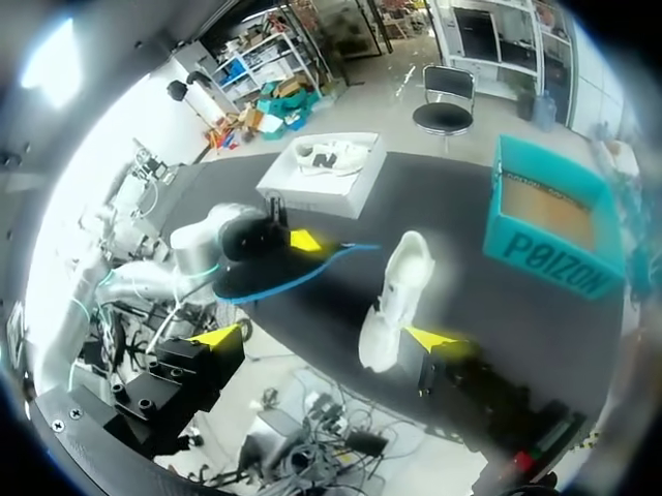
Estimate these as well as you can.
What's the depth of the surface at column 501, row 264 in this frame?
38.8 centimeters
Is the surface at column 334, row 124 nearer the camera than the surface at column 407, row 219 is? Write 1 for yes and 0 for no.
0
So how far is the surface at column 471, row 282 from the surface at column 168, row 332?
208.2 centimeters
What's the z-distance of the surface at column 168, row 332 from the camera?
144.6 centimeters
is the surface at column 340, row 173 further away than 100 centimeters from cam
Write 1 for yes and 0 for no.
0
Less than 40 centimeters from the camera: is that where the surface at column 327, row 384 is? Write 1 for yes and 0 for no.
0
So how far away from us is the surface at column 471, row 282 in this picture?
40.8 centimeters
